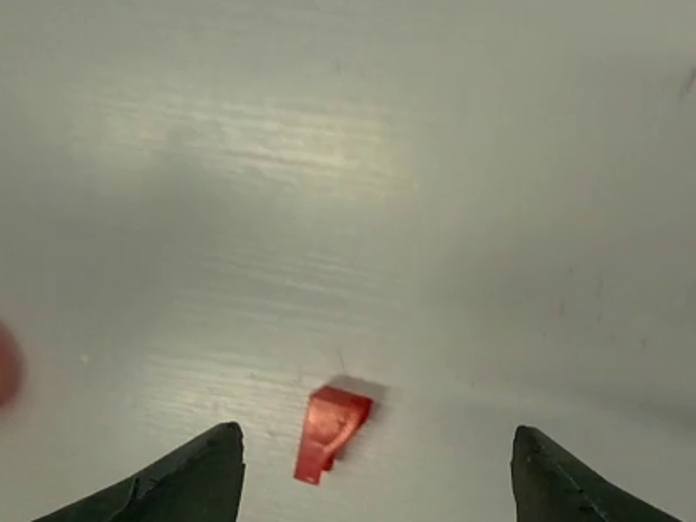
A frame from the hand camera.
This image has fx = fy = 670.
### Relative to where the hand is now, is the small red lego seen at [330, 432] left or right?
left

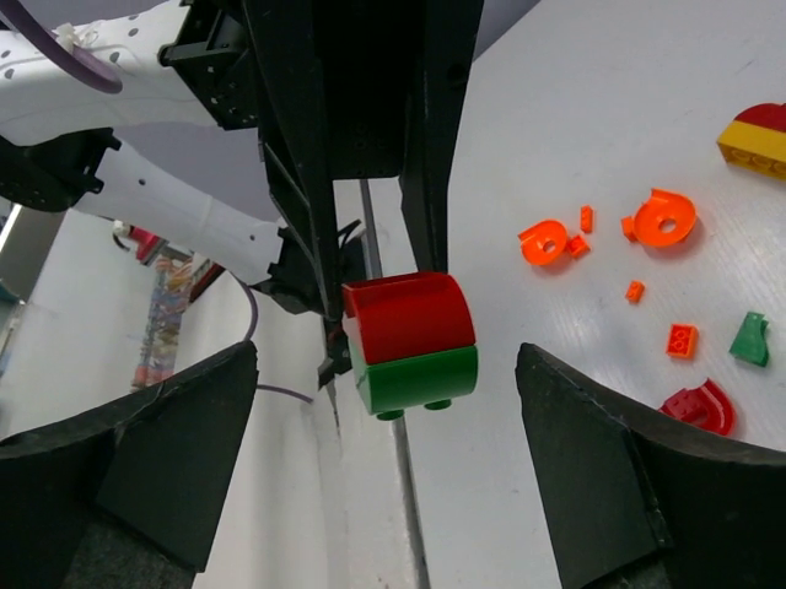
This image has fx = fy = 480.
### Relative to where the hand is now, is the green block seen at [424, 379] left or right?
right

